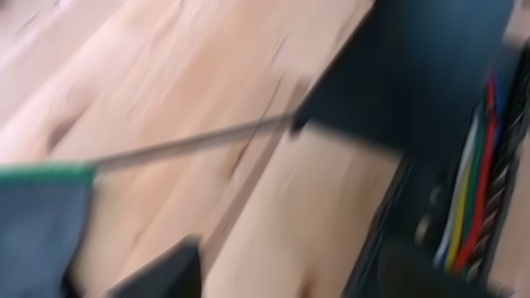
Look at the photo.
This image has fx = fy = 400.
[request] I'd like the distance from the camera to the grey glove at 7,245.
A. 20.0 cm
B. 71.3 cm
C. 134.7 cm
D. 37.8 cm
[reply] A
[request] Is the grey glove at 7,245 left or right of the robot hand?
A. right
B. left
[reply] B
